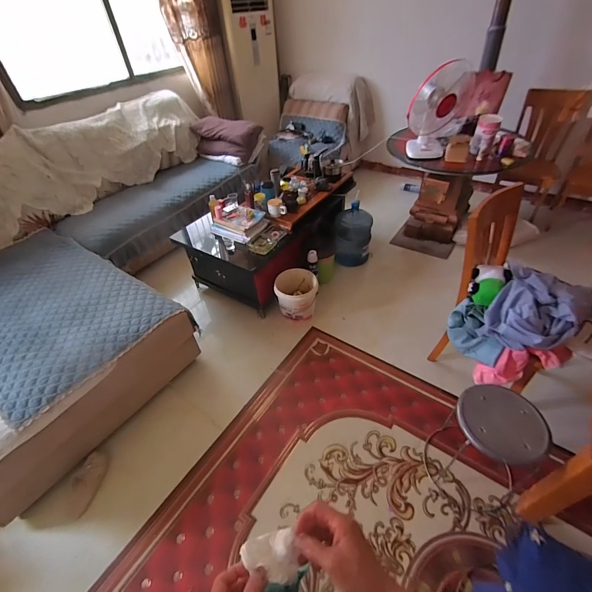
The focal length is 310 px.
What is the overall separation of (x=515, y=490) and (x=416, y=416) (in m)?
0.44

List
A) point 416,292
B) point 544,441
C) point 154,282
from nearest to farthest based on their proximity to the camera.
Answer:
point 544,441 → point 416,292 → point 154,282

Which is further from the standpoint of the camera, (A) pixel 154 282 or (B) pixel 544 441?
(A) pixel 154 282

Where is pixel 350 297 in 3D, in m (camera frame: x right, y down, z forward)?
(0.371, 0.011, 2.095)

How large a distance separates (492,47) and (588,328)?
1908 mm

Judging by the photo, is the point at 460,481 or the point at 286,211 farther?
the point at 286,211

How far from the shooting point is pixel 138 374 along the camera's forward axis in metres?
1.48

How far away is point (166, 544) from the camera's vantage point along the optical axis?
3.807ft

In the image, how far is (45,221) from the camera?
222.1cm

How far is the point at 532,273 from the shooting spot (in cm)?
119.4

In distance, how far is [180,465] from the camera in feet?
5.22

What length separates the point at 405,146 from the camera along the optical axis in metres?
2.03

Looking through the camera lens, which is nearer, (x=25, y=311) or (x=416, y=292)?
(x=25, y=311)

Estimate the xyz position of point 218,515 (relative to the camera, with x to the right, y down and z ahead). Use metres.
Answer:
(-0.306, 0.870, 1.226)

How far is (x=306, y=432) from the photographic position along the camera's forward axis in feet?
4.80

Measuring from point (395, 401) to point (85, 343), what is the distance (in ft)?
4.84

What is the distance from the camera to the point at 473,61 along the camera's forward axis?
2.12 metres

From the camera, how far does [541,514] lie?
111.5cm

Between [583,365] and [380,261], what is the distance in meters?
1.30

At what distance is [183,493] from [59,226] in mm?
2102

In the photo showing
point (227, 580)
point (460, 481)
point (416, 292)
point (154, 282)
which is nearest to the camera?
point (227, 580)

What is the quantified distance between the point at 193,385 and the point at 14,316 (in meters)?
0.96

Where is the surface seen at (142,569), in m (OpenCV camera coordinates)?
(-0.551, 0.985, 1.112)
